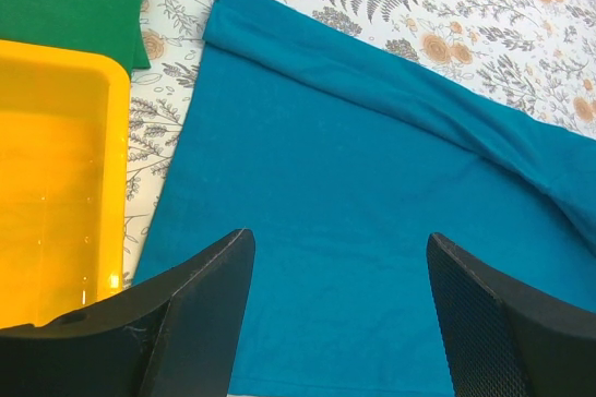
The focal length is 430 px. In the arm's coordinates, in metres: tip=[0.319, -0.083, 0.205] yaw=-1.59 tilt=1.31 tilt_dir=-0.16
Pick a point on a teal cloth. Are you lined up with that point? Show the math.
Teal cloth: at (323, 143)
Spot straight below the gripper: (217, 303)
Offset right in the picture ≈ 0.076 m
Offset up in the picture ≈ 0.145 m
Picture right, in the arm's axes = (cos(yaw), sin(yaw)) = (cos(-1.59), sin(-1.59)) = (-0.019, -1.000)
Picture up, in the arm's axes = (-sin(yaw), cos(yaw)) = (1.000, -0.019)
Move = offset right × picture right + offset up × picture up = 0.076 × (-0.019, -1.000) + 0.145 × (1.000, -0.019) = (0.144, -0.079) m
Target = tip + move = (0.319, -0.083) + (0.144, -0.079) = (0.463, -0.162) m
Length of the move = √(0.144² + (-0.079)²) = 0.164 m
Lined up (within 0.02 m)? 0.164 ≥ 0.02, so no
